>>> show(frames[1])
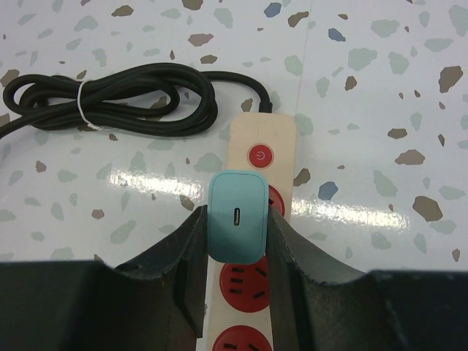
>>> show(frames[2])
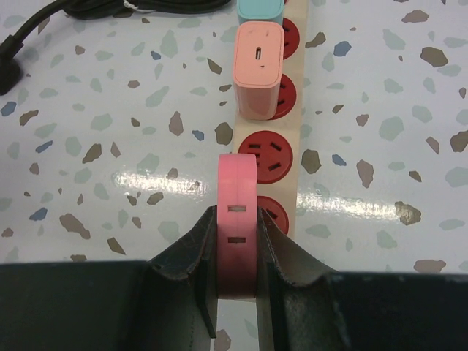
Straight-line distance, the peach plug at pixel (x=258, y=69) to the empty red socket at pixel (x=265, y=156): six centimetres.
